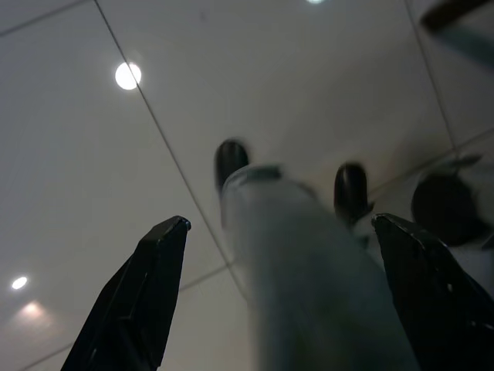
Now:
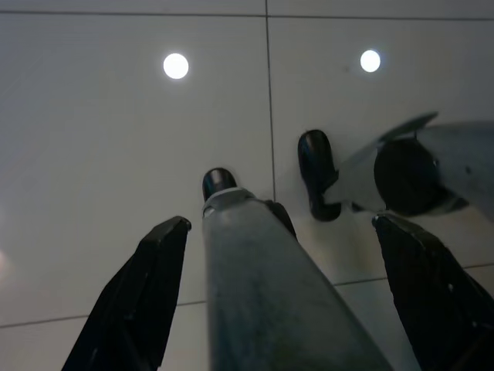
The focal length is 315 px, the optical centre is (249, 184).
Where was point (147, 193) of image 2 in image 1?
[71, 199]
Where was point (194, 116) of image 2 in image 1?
[85, 108]
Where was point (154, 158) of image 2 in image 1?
[64, 163]
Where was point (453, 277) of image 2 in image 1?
on the gripper
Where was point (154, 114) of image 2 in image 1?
[46, 121]
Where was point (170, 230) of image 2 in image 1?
on the gripper
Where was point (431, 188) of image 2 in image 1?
moved
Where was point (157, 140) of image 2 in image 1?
[60, 145]
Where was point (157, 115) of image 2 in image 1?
[49, 121]
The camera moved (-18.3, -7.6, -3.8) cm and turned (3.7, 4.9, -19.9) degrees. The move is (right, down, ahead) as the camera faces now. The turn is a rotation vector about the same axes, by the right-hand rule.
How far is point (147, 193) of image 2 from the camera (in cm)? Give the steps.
In image 1: (71, 199)
Lens distortion: small
Corrected for the turn = (71, 199) rotated by (-3.7, -4.9, 19.9) degrees = (37, 151)
Shift in x = 37 − 147 = -110 px
Pixels from centre = 37 − 249 = -212 px
Depth = (focal length × move right − pixels from centre × move ahead) ÷ shift = (315 × (-18.3) − (-212) × (-3.8)) ÷ (-110) = (-5764.5 − 805.6) ÷ (-110) = -6570.1 ÷ (-110) = 59.7 cm
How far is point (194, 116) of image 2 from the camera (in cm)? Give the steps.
In image 1: (85, 108)
Lens distortion: small
Corrected for the turn = (85, 108) rotated by (-3.7, -4.9, 19.9) degrees = (87, 69)
Shift in x = 87 − 194 = -107 px
Pixels from centre = 87 − 249 = -162 px
Depth = (focal length × move right − pixels from centre × move ahead) ÷ shift = (315 × (-18.3) − (-162) × (-3.8)) ÷ (-107) = (-5764.5 − 615.6) ÷ (-107) = -6380.1 ÷ (-107) = 59.6 cm
